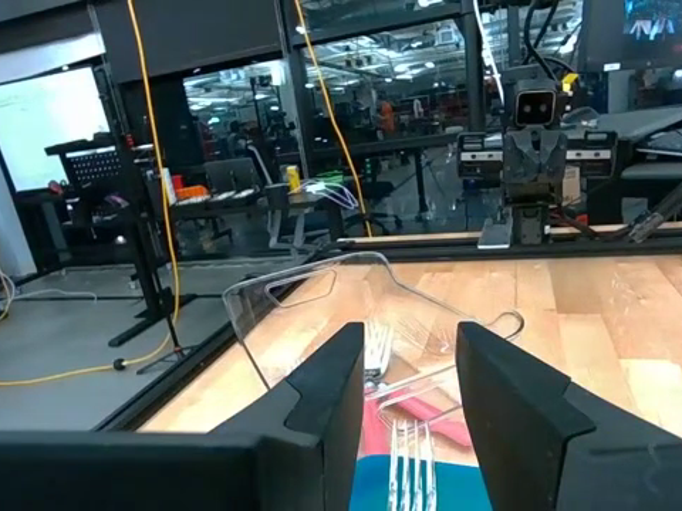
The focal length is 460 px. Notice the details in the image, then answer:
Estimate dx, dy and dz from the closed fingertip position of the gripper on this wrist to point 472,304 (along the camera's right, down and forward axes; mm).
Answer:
(153, 43, 474)

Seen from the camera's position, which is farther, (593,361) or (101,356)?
(101,356)

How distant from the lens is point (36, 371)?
2.658 meters

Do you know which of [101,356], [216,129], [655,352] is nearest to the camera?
[655,352]

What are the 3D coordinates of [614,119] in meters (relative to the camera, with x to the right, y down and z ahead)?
(0.748, -0.371, 1.212)

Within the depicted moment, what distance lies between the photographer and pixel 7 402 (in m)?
2.368

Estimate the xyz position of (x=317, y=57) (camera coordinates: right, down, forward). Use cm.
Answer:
(-18.3, -159.6, 372.3)

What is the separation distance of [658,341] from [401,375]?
0.846 ft

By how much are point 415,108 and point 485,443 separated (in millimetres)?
3787

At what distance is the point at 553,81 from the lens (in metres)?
0.542

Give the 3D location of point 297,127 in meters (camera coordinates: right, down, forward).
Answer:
(-0.339, -1.027, 3.708)

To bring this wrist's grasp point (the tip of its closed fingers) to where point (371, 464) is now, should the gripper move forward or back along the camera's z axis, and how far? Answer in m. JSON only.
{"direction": "forward", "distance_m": 0.141}

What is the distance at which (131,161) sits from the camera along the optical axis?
2280mm

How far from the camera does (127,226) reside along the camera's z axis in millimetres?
2482

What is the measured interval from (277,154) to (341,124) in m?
0.591

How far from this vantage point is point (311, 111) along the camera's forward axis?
12.205 ft

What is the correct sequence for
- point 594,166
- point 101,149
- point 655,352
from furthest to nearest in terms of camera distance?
1. point 101,149
2. point 594,166
3. point 655,352

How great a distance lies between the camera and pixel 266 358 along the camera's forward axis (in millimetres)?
533

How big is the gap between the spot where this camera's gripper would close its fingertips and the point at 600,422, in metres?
0.053

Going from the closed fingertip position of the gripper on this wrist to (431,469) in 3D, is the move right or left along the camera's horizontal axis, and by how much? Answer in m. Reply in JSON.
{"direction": "right", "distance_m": 0.032}

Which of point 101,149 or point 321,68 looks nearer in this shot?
point 101,149

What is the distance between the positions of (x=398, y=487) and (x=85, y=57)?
4570mm

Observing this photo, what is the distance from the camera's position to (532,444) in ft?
0.217

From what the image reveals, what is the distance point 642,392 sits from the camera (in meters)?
0.366

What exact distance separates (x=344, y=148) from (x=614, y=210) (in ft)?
8.668

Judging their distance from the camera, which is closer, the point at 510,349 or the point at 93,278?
the point at 510,349

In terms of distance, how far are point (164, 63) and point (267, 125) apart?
0.982m
